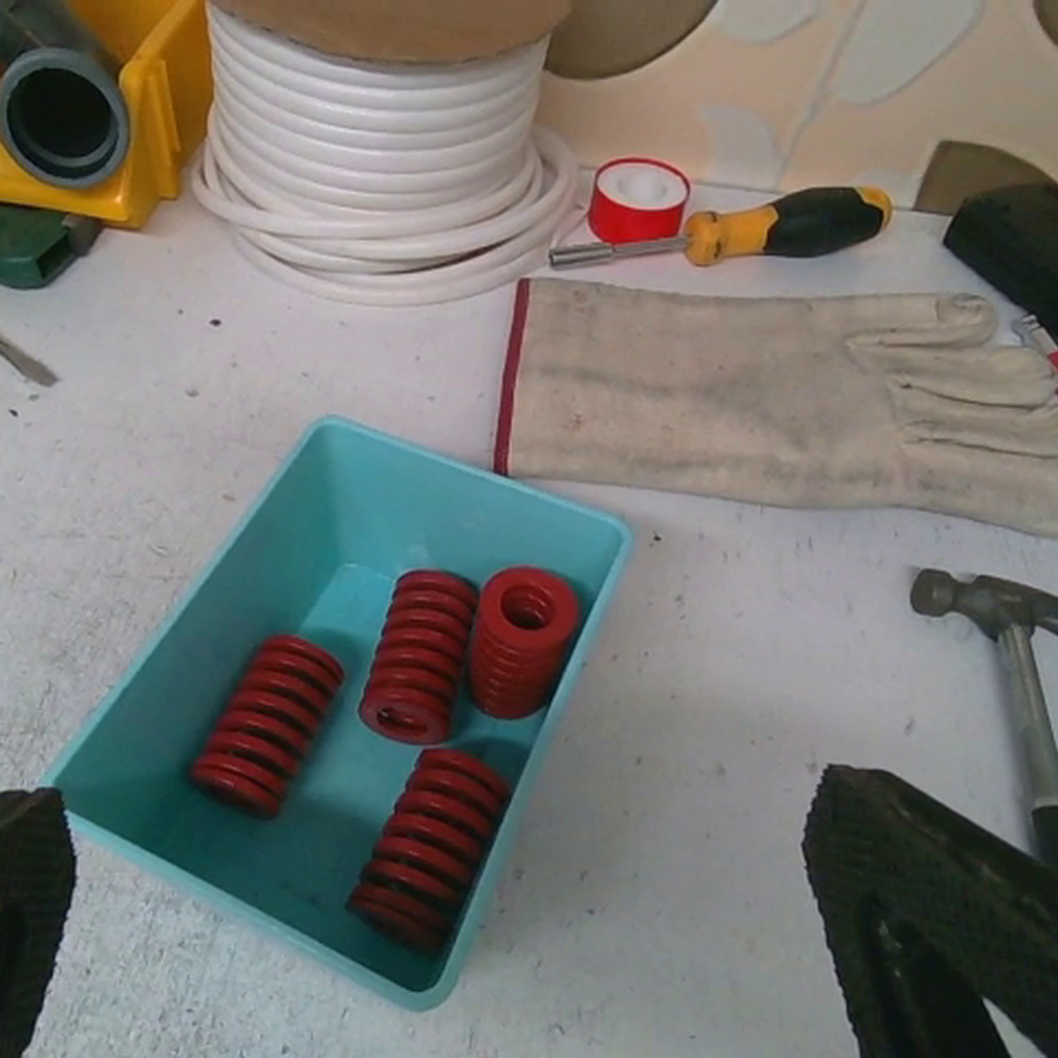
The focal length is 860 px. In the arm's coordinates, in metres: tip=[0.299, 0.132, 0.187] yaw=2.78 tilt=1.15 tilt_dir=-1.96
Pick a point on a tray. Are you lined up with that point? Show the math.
Tray: pixel (296, 457)
Spot straight below the gripper: (407, 1002)
Offset right in the image ≈ -0.038 m
Offset up in the image ≈ 0.150 m
Image right, in the arm's axes = (cos(yaw), sin(yaw)) = (cos(2.78), sin(2.78)) = (-0.935, 0.354)
Image up, in the arm's axes = (-sin(yaw), cos(yaw)) = (-0.354, -0.935)
Move = offset right × image right + offset up × image up = -0.038 × (-0.935, 0.354) + 0.150 × (-0.354, -0.935) = (-0.018, -0.154) m
Goal = tip + move = (0.299, 0.132) + (-0.018, -0.154) = (0.281, -0.022) m
Length of the move = √((-0.018)² + (-0.154)²) = 0.155 m
Lined up (within 0.02 m)? 0.155 ≥ 0.02, so no
